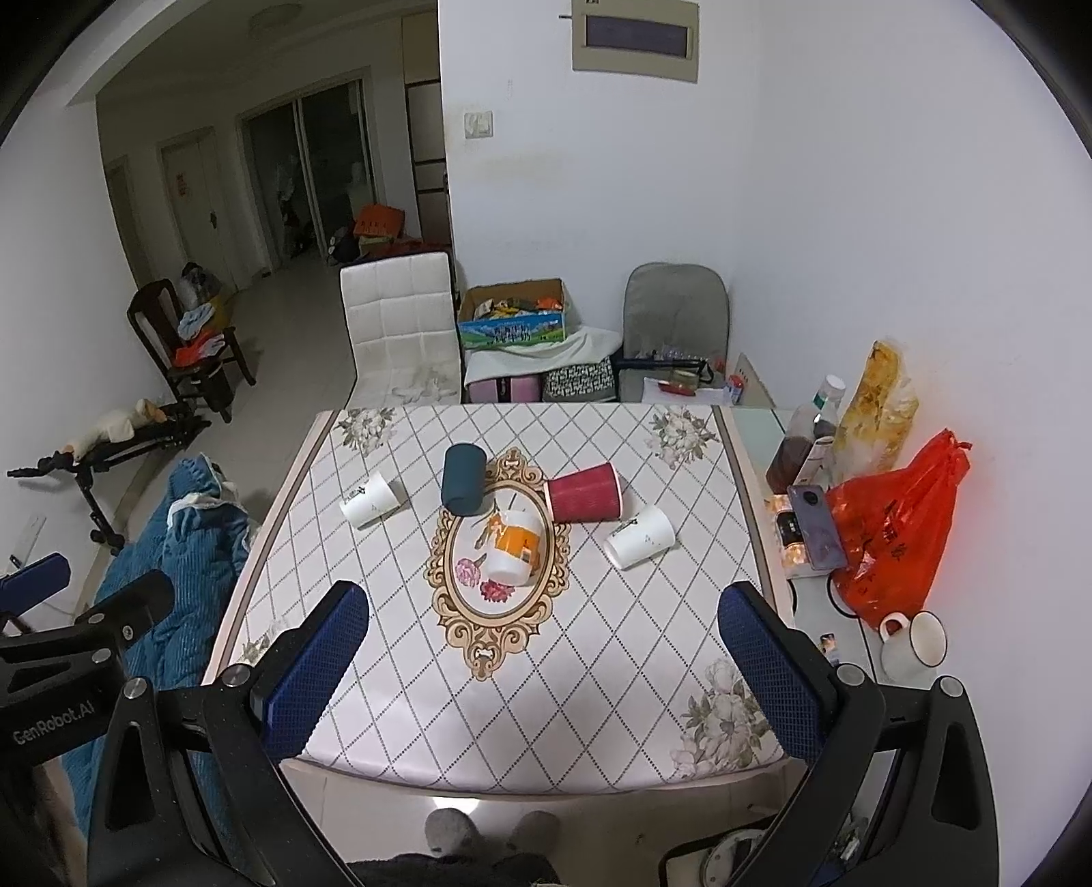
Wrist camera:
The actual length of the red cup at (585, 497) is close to 11.1 cm.
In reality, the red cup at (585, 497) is 7.8 cm wide.
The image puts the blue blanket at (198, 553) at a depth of 82.5 cm.
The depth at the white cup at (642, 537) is 57.6 cm.
